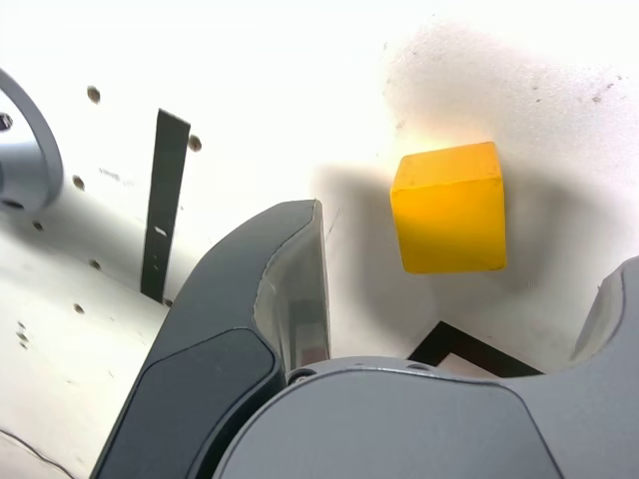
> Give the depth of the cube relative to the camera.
about 14.7cm
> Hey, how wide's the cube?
about 4.0cm
